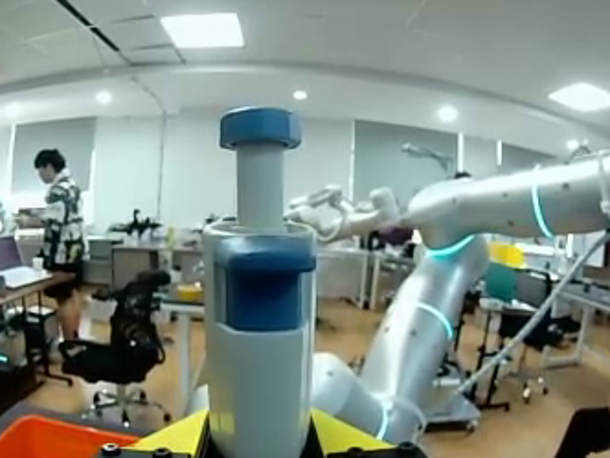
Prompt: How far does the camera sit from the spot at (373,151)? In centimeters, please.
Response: In this image, the depth of the spot at (373,151) is roughly 526.7 centimeters.

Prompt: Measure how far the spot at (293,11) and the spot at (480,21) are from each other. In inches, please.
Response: The distance of the spot at (293,11) from the spot at (480,21) is about 54.2 inches.

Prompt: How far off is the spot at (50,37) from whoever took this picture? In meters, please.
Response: Measured from the camera, the spot at (50,37) is 2.477 meters away.

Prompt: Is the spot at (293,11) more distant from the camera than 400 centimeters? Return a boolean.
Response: false

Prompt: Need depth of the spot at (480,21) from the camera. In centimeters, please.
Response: In camera coordinates, the spot at (480,21) has a depth of 235.9 centimeters.

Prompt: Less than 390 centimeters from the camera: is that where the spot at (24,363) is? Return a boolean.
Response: true

